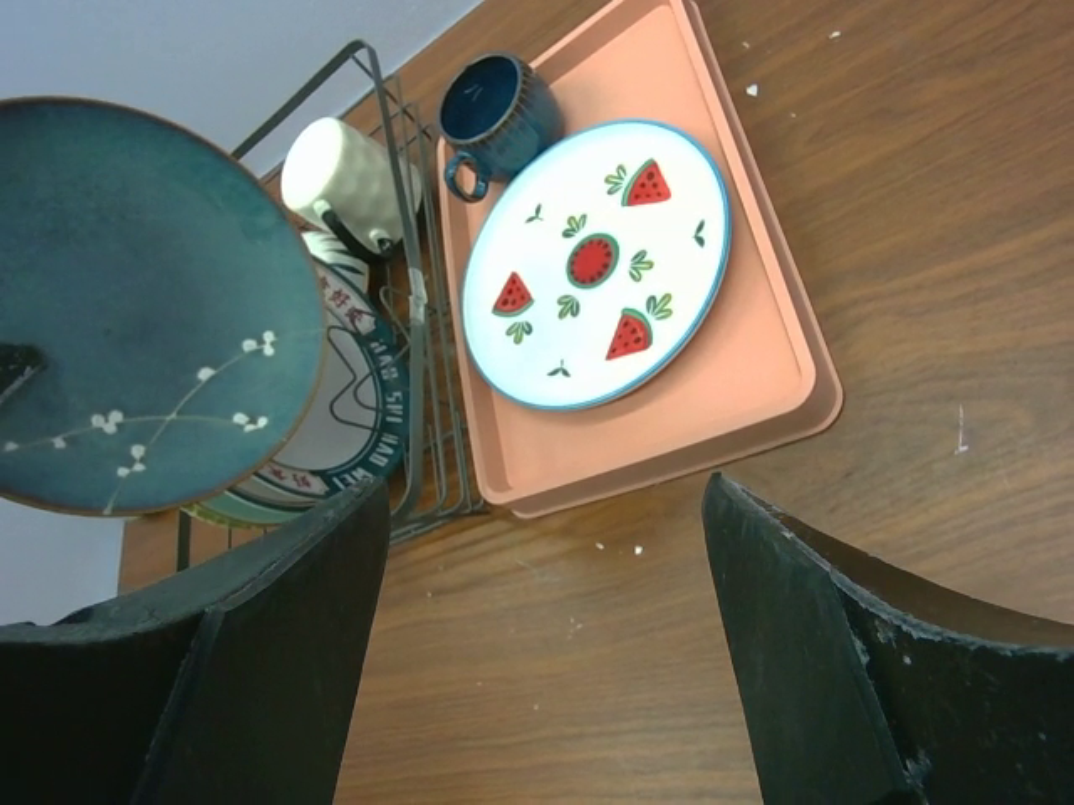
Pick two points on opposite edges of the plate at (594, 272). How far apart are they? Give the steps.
Actual size ≈ 20.2 cm
Edge pixels: (500, 393), (691, 140)
Apparent size = √((691 − 500)² + (393 − 140)²) = 317 px
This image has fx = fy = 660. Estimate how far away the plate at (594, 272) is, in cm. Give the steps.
Depth = focal length × actual size / apparent size = 660 × 20.2 / 317 = 42.1 cm
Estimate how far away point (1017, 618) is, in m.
0.073
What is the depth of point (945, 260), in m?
0.345
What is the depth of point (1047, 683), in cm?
4.8
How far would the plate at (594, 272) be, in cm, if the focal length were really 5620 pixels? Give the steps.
Depth = focal length × actual size / apparent size = 5620 × 20.2 / 317 = 358.1 cm
